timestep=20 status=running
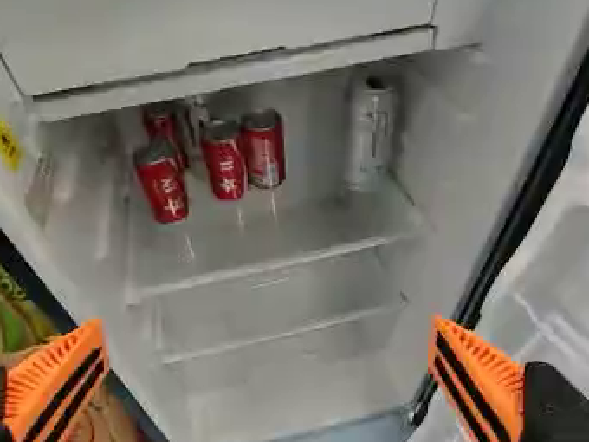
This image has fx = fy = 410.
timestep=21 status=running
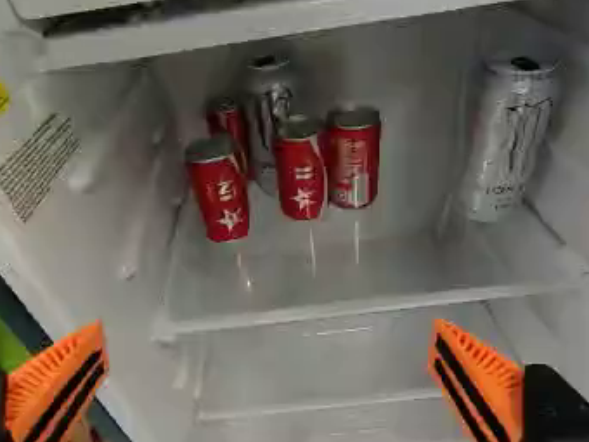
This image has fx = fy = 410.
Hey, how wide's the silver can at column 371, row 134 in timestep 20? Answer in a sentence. For the silver can at column 371, row 134 in timestep 20, the width is 5.3 cm.
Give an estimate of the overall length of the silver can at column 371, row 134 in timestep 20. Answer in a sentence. The actual length of the silver can at column 371, row 134 in timestep 20 is close to 14.6 cm.
